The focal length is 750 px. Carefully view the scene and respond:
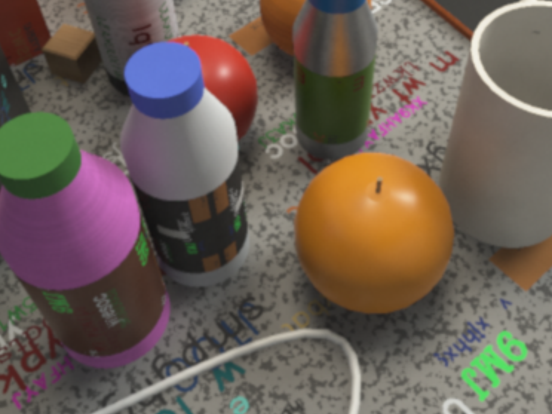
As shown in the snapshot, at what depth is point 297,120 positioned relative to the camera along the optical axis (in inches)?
16.93

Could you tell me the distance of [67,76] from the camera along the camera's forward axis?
476 mm

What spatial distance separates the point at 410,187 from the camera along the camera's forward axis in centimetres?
34.3

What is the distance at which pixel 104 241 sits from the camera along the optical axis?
0.966 ft

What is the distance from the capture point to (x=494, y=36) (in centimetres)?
35.6

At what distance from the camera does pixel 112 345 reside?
35.5cm
